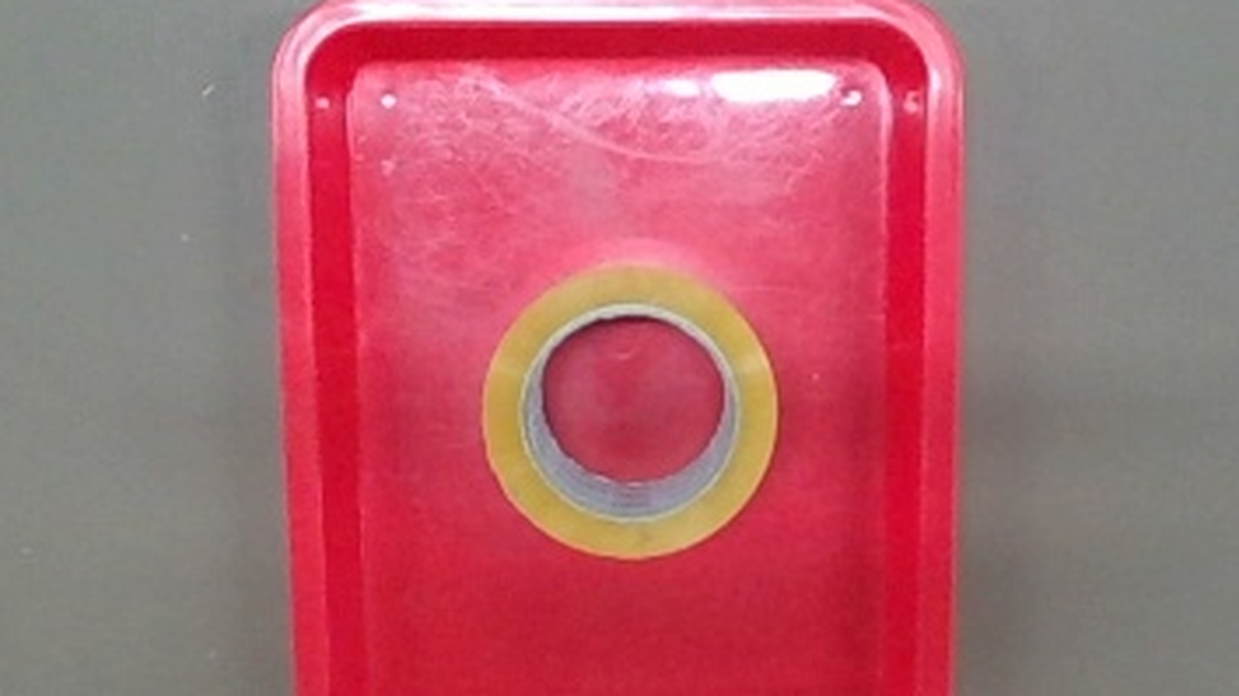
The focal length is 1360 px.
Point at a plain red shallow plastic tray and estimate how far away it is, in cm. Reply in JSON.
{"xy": [624, 246], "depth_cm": 55.4}
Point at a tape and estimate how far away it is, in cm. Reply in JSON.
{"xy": [600, 512], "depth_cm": 52.0}
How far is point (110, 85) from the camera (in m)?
0.547
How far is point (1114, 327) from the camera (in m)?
0.558
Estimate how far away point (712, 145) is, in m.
0.549
